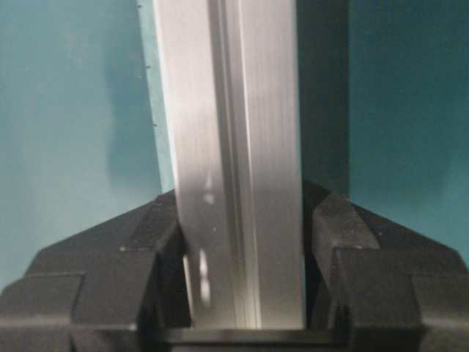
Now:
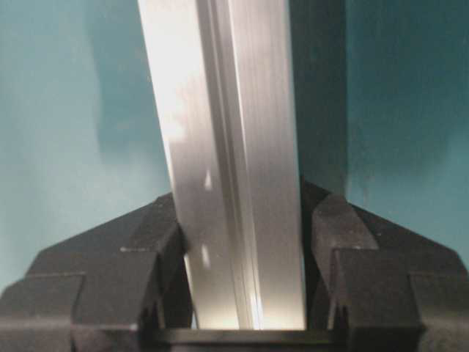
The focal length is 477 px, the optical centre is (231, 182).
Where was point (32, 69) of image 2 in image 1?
[44, 51]
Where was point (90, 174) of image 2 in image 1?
[92, 159]
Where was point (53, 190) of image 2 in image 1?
[54, 174]
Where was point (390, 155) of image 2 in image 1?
[389, 153]
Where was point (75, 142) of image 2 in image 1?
[80, 127]
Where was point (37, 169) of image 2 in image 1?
[40, 152]
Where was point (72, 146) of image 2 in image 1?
[76, 130]
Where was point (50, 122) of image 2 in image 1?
[57, 105]
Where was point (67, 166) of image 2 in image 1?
[70, 150]
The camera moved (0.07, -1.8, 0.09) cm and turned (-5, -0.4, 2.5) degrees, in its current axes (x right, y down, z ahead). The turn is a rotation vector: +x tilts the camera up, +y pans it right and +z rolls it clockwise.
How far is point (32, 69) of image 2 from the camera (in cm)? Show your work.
Match in image 1: (44, 51)
Lens distortion: small
Corrected for the turn = (44, 51) rotated by (5, 0.4, -2.5) degrees = (36, 14)
Shift in y = 14 − 69 = -55 px
Pixels from centre = 14 − 182 = -168 px
Depth = (focal length × move down − pixels from centre × move ahead) ÷ shift = (477 × (-1.8) − (-168) × 0.09) ÷ (-55) = (-858.6 − (-15.12)) ÷ (-55) = -843.48 ÷ (-55) = 15.3 cm
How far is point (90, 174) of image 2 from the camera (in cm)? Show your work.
Match in image 1: (92, 159)
Lens distortion: small
Corrected for the turn = (92, 159) rotated by (5, 0.4, -2.5) degrees = (93, 123)
Shift in y = 123 − 174 = -51 px
Pixels from centre = 123 − 182 = -59 px
Depth = (focal length × move down − pixels from centre × move ahead) ÷ shift = (477 × (-1.8) − (-59) × 0.09) ÷ (-51) = (-858.6 − (-5.31)) ÷ (-51) = -853.29 ÷ (-51) = 16.7 cm
